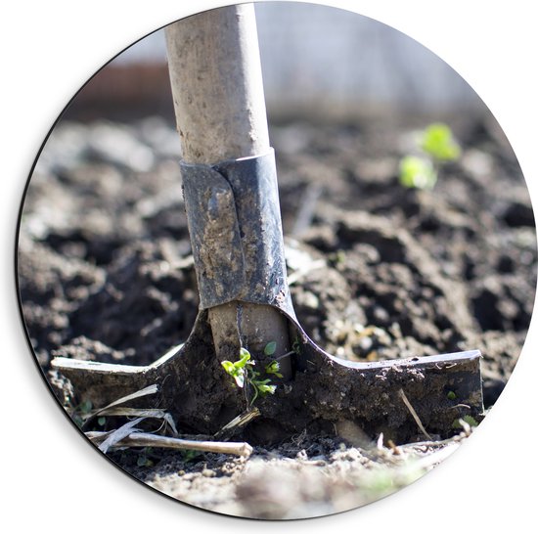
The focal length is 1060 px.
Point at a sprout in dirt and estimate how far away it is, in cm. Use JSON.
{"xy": [428, 157], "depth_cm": 87.9}
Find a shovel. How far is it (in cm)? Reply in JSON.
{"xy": [262, 283], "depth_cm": 47.9}
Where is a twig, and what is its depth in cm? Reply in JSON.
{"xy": [172, 444], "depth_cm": 48.5}
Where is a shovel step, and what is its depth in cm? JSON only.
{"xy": [297, 397], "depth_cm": 49.5}
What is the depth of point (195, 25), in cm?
47.0
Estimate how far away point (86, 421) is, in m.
0.504
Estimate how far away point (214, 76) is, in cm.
46.4
